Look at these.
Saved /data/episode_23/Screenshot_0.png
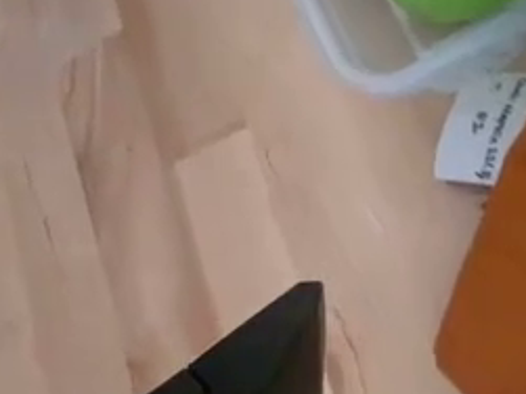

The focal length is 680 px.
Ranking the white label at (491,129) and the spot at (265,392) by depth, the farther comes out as the white label at (491,129).
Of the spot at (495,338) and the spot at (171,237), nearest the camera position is the spot at (495,338).
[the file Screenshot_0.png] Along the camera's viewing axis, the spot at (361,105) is 0.29 m out.
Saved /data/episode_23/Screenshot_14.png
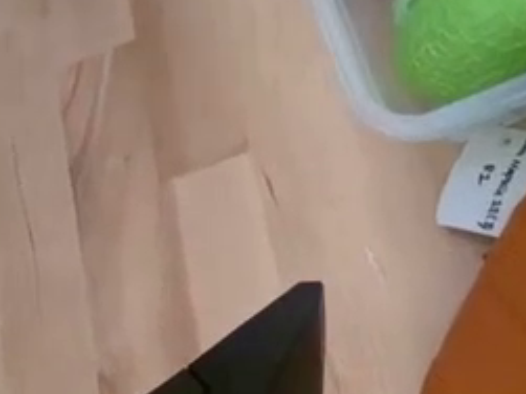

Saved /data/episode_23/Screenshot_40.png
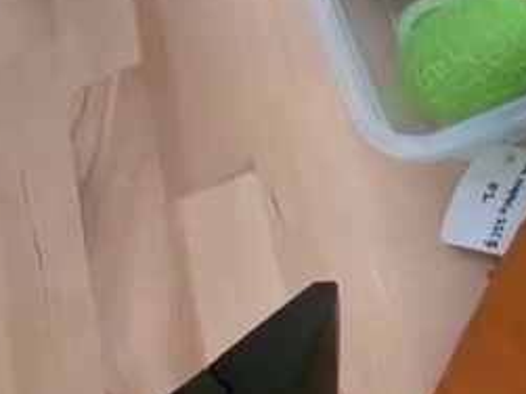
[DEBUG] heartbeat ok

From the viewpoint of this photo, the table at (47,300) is 0.35 m away.
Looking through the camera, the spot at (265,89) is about 0.33 m away.
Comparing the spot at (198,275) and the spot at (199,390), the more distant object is the spot at (198,275).
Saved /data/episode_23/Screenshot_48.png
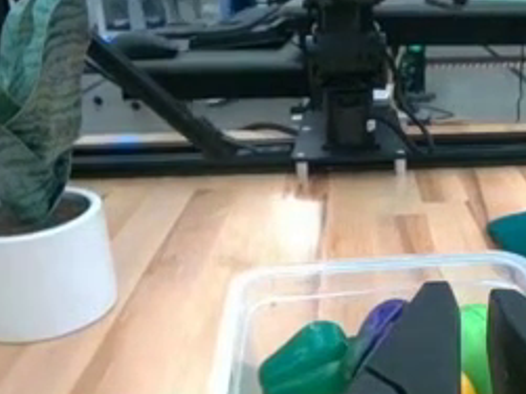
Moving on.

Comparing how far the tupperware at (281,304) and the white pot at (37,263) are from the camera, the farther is the white pot.
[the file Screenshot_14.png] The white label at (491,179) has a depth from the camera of 0.26 m.
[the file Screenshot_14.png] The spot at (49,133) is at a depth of 0.37 m.
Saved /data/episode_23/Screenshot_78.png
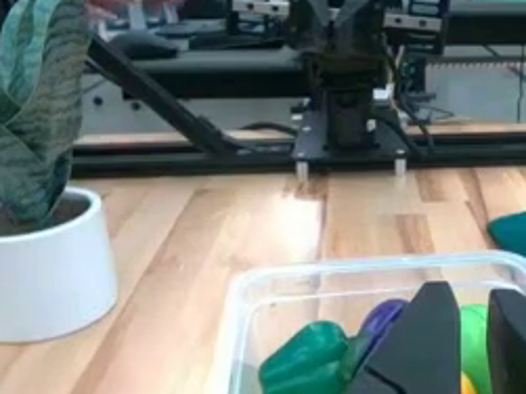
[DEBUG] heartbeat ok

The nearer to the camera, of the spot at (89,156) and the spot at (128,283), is the spot at (128,283).
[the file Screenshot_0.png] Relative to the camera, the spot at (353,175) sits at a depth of 0.29 m.
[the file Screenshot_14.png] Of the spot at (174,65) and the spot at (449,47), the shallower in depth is the spot at (449,47).
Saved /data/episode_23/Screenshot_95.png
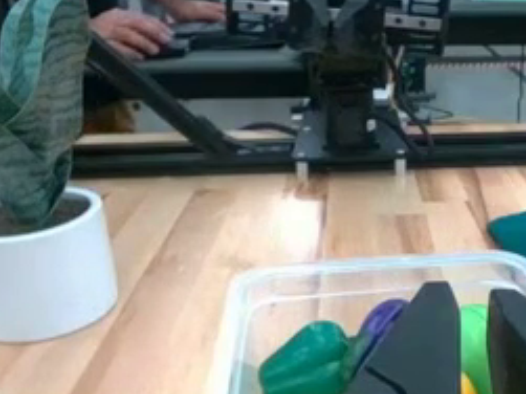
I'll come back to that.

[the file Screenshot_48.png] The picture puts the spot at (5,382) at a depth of 0.44 m.
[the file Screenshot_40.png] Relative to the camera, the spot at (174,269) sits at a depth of 0.33 m.
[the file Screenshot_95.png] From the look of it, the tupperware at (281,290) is 0.39 m from the camera.
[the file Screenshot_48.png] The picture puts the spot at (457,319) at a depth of 0.09 m.
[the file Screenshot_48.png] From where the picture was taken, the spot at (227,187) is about 0.74 m away.
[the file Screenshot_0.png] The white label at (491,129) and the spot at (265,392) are 0.20 m apart.
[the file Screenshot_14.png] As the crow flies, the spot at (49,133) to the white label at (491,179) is 0.22 m.
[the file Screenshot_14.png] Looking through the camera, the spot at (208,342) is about 0.30 m away.
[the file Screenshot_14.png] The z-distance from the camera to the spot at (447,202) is 0.27 m.
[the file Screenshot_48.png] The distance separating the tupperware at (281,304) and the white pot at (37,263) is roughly 0.17 m.
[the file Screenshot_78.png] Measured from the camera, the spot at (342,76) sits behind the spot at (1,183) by 0.28 m.
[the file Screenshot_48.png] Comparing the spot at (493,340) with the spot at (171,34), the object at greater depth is the spot at (171,34).
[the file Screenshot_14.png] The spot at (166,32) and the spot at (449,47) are 0.16 m apart.
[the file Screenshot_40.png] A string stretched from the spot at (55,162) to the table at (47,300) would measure 0.07 m.
